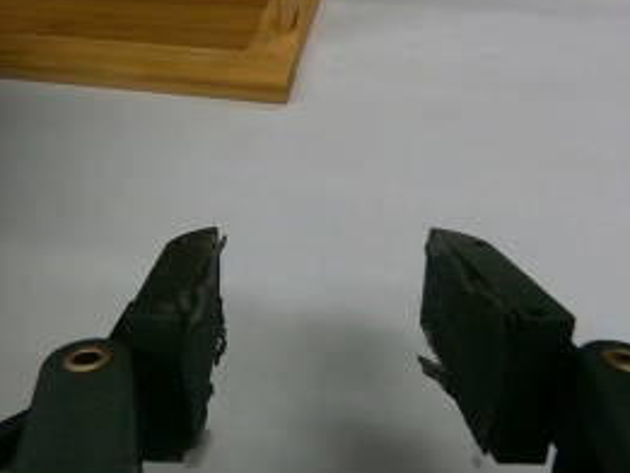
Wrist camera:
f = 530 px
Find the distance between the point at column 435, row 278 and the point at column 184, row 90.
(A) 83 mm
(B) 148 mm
B
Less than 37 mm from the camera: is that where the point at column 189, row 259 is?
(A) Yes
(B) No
B
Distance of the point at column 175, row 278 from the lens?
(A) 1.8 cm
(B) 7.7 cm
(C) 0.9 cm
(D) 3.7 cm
B
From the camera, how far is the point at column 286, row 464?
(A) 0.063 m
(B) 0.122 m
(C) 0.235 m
B
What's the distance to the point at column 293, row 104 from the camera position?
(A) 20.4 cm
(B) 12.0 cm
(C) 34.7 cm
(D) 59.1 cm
A
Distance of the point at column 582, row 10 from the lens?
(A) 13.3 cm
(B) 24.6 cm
B
